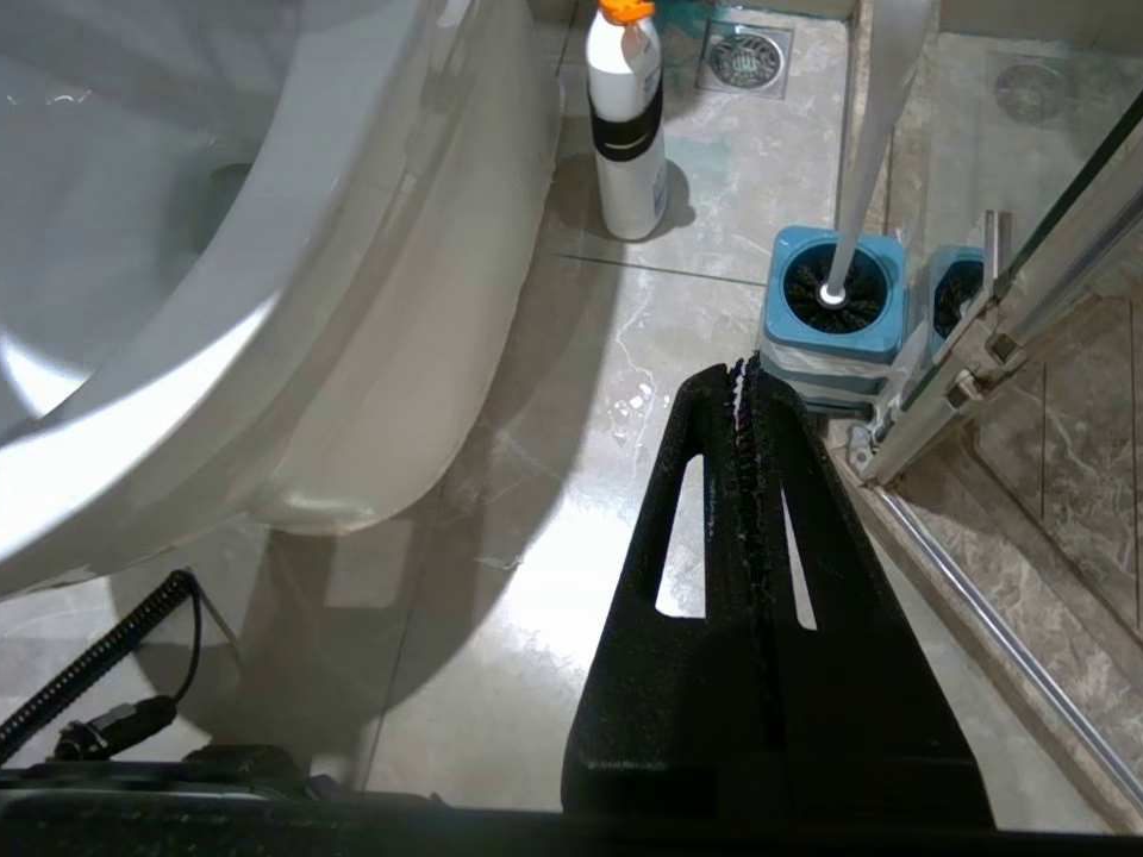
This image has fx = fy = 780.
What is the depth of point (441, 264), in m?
0.549
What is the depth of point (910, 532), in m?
0.642
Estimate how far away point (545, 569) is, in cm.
66.8
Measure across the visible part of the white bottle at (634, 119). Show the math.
True size: about 5.6 cm
Edge pixels: (592, 121), (660, 118)
Apparent size = sqrt((660 - 592)^2 + (121 - 118)^2) = 68 px
